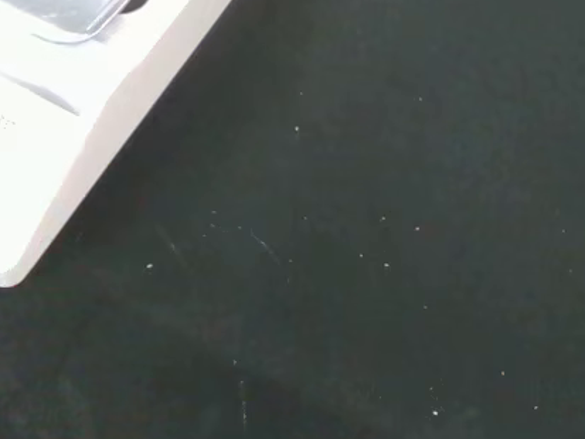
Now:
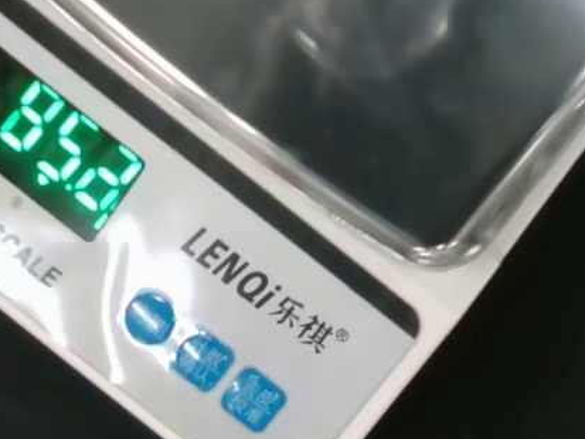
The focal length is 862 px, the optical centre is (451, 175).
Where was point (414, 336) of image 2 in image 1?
[77, 115]
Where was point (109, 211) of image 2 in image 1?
out of view
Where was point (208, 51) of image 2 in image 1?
out of view
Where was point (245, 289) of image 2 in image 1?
out of view
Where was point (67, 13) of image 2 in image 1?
out of view
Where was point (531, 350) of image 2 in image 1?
[198, 167]
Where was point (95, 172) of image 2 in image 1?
out of view
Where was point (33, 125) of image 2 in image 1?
out of view
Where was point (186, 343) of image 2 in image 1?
out of view
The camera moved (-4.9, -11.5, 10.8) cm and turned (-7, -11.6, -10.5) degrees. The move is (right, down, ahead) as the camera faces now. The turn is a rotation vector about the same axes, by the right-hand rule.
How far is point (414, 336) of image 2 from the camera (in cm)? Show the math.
In image 1: (77, 115)
Lens distortion: small
Without the rotation = (77, 115) rotated by (7, 11.6, 10.5) degrees = (290, -34)
Disparity in y = -34 - 336 = -370 px
Pixels from centre = -34 - 175 = -209 px
Depth = (focal length * move down - pixels from centre * move ahead) / disparity = (862 * (-11.5) - (-209) * 10.8) / (-370) = (-9913 - (-2257.2)) / (-370) = -7655.8 / (-370) = 20.7 cm
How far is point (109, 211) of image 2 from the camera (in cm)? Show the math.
In image 1: out of view, so can't triangulate
Estimated depth: about 21.1 cm
